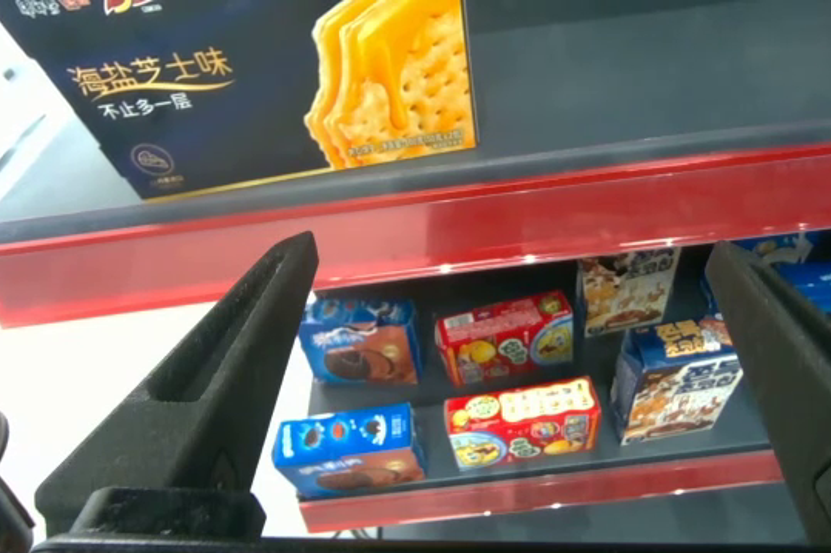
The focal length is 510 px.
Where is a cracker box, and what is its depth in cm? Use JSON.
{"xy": [518, 424], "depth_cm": 46.3}
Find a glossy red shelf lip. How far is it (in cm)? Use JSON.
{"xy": [730, 194], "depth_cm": 22.9}
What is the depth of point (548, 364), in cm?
57.1
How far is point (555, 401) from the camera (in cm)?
47.0
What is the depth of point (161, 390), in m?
0.080
